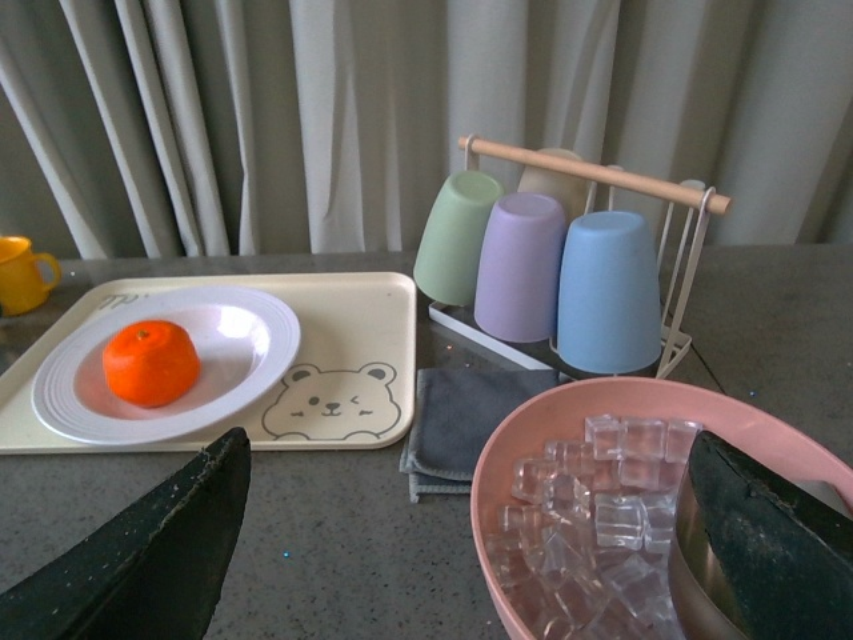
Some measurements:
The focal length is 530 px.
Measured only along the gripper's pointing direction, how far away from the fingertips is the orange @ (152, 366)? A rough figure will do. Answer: The forward offset of the orange @ (152, 366) from the gripper's fingertips along the gripper's pointing direction is 27 centimeters.
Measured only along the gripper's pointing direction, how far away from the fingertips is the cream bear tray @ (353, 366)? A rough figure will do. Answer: The forward offset of the cream bear tray @ (353, 366) from the gripper's fingertips along the gripper's pointing direction is 33 centimeters.
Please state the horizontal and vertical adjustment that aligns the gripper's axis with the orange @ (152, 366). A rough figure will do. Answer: In the gripper's own frame, pointing the fingers straight at the orange @ (152, 366) calls for a shift of 23 centimeters left and 17 centimeters down.
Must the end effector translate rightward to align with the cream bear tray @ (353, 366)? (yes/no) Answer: No.
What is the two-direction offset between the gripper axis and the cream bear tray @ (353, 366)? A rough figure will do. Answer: To line the gripper up with the cream bear tray @ (353, 366) in its own frame, it should move 8 centimeters left and 21 centimeters down.
